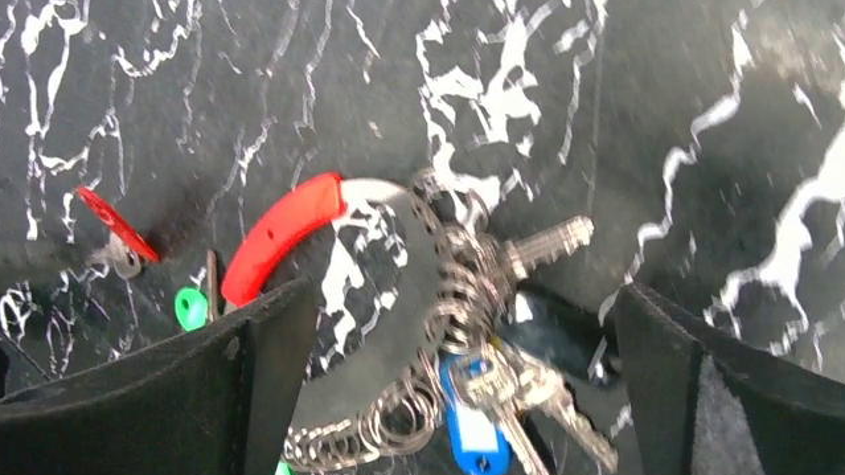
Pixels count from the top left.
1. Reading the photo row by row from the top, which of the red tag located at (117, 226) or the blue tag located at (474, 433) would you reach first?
The red tag.
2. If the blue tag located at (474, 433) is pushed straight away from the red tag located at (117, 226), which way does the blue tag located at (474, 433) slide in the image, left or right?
Right.
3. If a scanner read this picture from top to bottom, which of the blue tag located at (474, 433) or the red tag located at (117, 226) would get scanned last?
The blue tag.
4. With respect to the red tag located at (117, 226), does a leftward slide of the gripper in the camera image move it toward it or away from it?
Toward it.
